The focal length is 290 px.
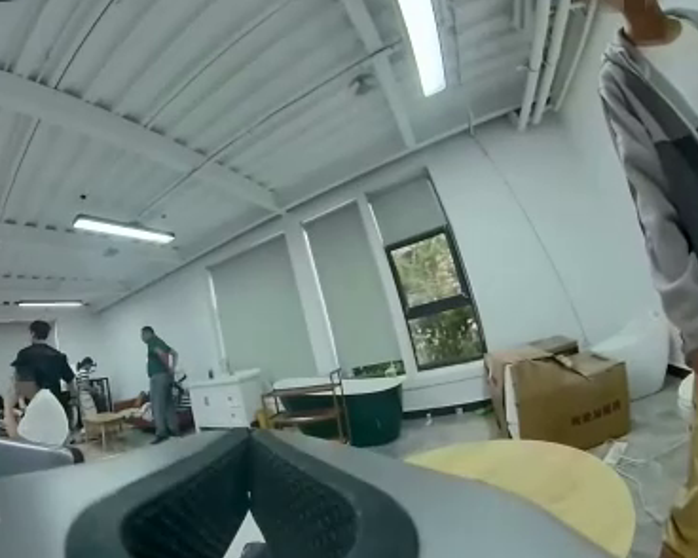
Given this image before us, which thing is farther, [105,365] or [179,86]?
[105,365]

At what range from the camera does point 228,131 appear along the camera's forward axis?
2.174 metres

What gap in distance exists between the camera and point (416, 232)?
343.9 cm

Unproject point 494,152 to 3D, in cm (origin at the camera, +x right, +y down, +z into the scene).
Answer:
(161.5, -132.6, 304.4)

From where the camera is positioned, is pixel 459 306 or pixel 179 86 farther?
pixel 459 306

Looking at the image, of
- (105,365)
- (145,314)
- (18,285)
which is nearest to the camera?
(18,285)

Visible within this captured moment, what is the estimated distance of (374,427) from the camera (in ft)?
8.182

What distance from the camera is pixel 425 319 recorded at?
3.360 m

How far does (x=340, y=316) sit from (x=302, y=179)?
172.5 centimetres

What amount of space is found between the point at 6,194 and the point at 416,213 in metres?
4.321

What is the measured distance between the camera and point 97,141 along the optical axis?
1565 mm

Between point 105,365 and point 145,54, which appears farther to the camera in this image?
point 105,365

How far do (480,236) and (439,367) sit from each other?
146.0 centimetres

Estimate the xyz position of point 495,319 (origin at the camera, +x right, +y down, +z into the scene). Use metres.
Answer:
(1.510, 0.394, 2.973)

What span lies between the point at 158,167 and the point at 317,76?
1629 millimetres

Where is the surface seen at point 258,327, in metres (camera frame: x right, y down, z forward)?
(-1.234, 0.683, 3.849)

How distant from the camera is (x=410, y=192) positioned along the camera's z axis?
11.429ft

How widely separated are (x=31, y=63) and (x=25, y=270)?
3648mm

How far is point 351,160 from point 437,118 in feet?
3.348

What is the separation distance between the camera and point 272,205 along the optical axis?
3396mm

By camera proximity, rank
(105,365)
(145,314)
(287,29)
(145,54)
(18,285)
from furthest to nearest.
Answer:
(145,314), (105,365), (18,285), (287,29), (145,54)

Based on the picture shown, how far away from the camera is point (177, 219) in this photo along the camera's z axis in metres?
3.164

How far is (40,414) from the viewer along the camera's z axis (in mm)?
978
